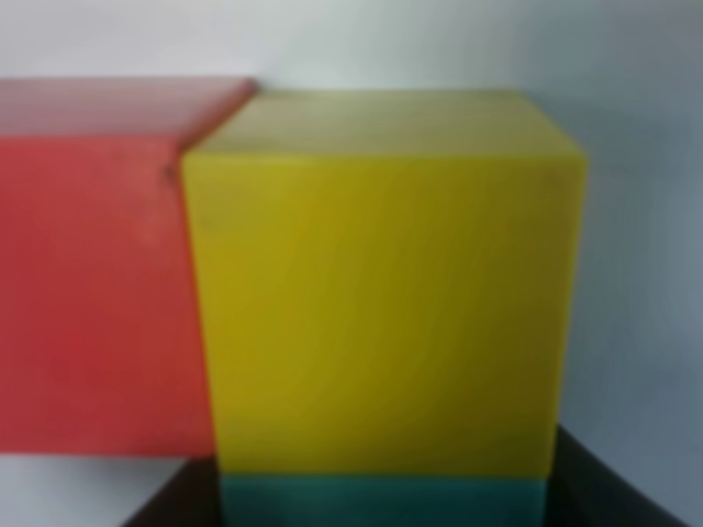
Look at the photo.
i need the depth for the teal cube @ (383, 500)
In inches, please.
3.6 in, roughly.
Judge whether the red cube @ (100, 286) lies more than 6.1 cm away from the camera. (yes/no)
yes
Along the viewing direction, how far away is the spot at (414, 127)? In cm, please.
That's 8.2 cm.
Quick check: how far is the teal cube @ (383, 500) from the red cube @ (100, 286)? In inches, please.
Approximately 1.8 in.
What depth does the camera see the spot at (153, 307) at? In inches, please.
About 3.2 in from the camera.
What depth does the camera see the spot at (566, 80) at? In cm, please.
It's about 10.2 cm away.
